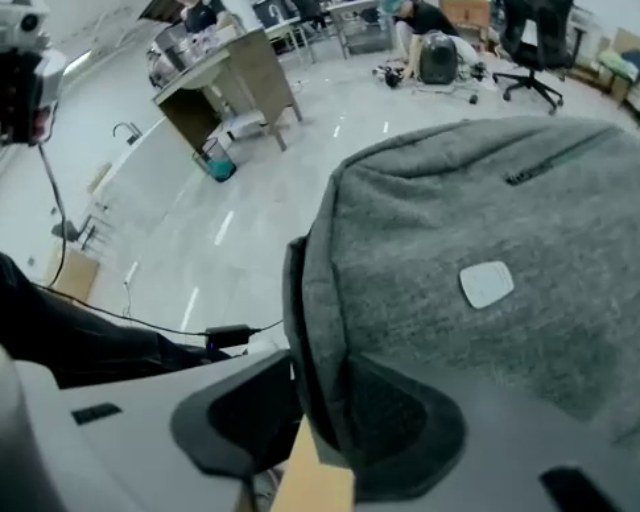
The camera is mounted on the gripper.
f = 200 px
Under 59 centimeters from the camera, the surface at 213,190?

Nope.

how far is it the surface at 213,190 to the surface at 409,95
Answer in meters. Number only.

1.667

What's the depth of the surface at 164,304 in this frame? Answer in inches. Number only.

42.3

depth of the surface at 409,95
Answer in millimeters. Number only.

1187

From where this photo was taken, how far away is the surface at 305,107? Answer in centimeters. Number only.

155.0

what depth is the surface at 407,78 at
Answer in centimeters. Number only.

133.2

